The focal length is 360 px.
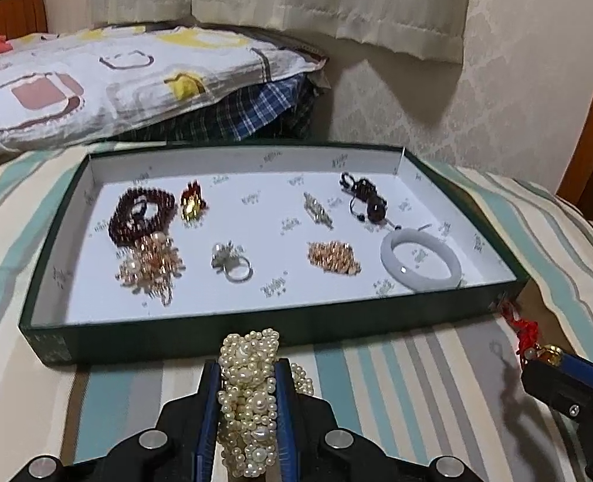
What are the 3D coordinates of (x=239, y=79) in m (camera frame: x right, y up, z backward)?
(-0.117, 0.367, -0.752)

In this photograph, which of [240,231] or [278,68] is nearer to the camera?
[240,231]

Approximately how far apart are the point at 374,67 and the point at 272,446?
0.970m

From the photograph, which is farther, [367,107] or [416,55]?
[367,107]

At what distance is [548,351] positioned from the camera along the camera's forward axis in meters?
0.152

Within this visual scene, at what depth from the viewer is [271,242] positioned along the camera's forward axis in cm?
26.8

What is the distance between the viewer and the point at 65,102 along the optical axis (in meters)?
0.504

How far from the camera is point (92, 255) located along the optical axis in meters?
0.228

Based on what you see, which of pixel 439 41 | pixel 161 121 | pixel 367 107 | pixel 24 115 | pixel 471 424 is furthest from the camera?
pixel 367 107

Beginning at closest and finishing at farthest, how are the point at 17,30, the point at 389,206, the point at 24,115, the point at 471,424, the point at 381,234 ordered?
1. the point at 471,424
2. the point at 381,234
3. the point at 389,206
4. the point at 24,115
5. the point at 17,30

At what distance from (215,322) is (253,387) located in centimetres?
6.2

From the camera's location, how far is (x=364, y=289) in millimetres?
242

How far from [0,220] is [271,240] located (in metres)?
0.247

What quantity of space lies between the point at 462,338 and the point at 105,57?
83.4cm

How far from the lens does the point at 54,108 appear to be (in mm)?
485

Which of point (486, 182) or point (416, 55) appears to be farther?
point (416, 55)

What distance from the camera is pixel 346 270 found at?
25.3 cm

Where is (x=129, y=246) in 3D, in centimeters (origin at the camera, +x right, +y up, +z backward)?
(-11.9, -0.2, -24.0)

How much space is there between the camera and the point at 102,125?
53.0 cm

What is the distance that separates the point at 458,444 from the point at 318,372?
9.0 cm

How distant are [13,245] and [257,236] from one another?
19.8 cm

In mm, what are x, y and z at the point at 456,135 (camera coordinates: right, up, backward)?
(416, 276, -842)

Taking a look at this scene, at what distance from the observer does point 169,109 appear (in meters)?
0.634
